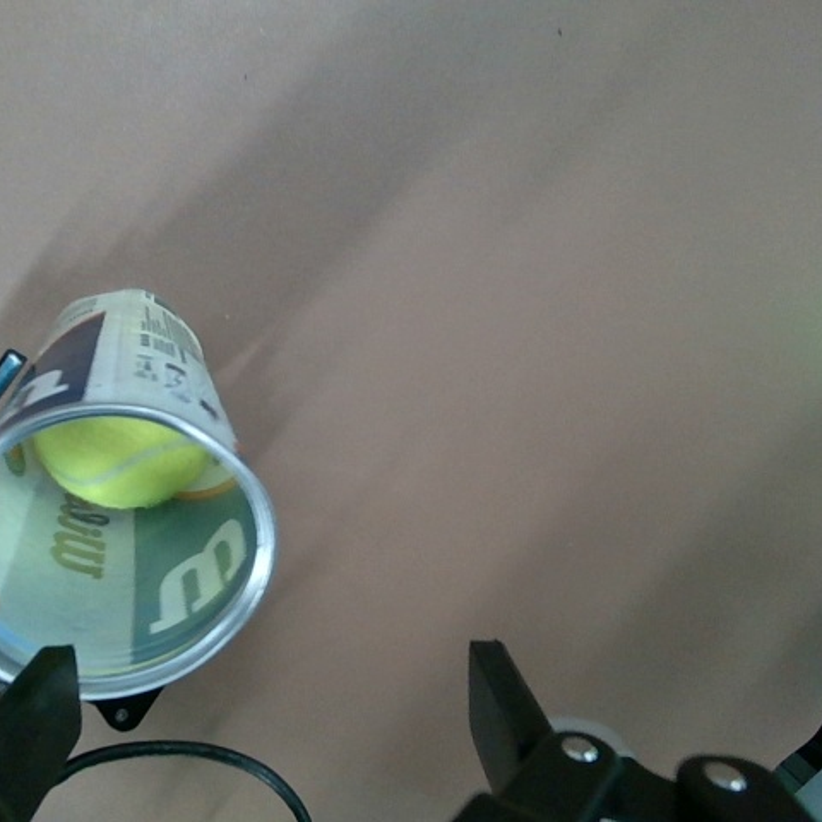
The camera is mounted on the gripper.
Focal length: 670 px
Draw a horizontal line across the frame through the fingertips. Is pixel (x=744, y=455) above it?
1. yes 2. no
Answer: 1
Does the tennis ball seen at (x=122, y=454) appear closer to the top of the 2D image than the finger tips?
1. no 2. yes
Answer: 2
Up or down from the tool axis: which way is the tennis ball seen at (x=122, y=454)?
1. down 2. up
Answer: 2
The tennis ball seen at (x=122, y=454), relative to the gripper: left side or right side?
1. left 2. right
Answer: 1
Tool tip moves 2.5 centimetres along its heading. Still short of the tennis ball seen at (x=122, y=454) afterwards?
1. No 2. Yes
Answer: 2
